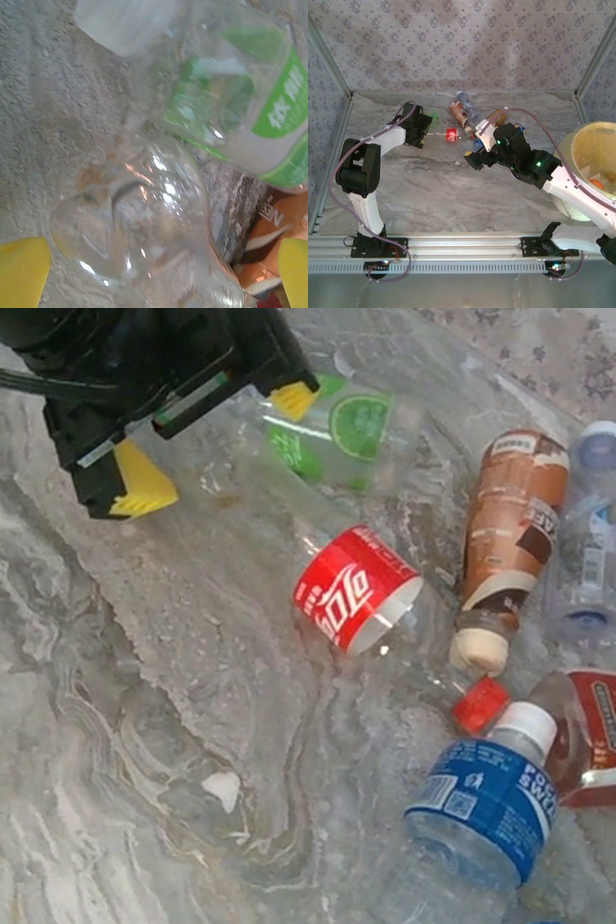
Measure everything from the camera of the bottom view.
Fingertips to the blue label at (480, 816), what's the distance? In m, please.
It measures 0.238 m.

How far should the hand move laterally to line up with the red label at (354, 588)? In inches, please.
About 1.0 in right.

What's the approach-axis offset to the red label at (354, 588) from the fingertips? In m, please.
Around 0.279 m to go.

